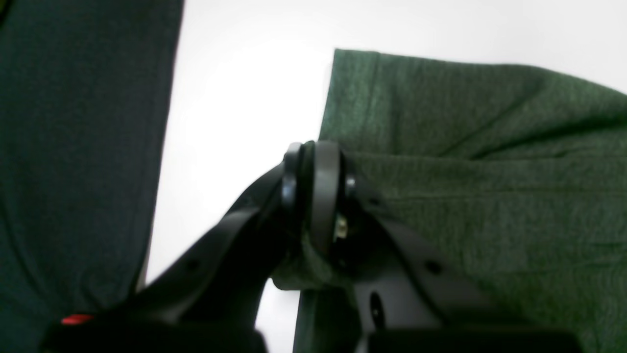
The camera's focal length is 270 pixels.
Query: Tell me the distance from the camera to the surface at x=578, y=301. Roughly is fine. Spell it out.
Result: One hundred fifteen millimetres.
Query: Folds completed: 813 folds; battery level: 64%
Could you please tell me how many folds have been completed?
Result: 813 folds have been completed.
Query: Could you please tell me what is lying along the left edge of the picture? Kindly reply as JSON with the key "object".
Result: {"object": "dark cloth"}
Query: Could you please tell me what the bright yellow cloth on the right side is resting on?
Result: The cloth on the right is actually dark green, and it is resting on a white surface.
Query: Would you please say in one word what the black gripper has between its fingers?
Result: Cloth
